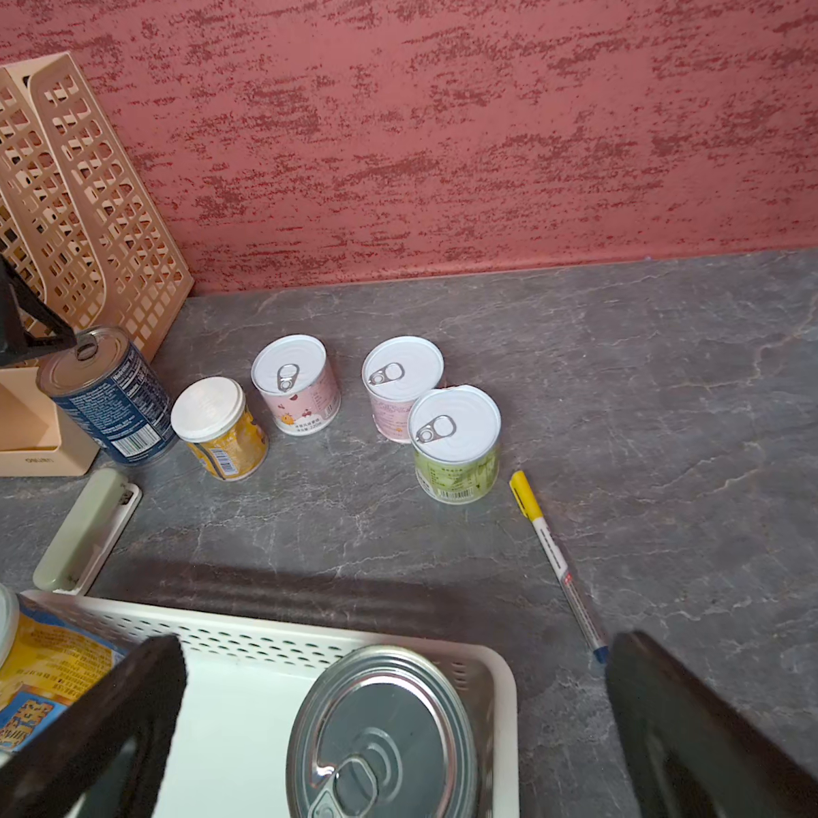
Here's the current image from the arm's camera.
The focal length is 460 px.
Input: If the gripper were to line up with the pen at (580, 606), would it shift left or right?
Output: Right
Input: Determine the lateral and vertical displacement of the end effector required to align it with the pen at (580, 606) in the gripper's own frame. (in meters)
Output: Right 0.133 m, then down 0.177 m
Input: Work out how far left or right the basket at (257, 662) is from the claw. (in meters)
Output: Left 0.095 m
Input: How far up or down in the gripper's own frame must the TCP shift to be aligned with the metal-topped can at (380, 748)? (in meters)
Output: Down 0.137 m
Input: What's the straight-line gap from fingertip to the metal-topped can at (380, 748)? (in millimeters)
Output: Around 149 mm
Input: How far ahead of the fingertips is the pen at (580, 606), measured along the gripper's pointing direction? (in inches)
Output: Around 6.6 in
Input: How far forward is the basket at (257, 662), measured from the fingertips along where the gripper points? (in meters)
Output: Around 0.152 m
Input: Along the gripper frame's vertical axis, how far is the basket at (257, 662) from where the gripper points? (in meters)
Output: Down 0.214 m
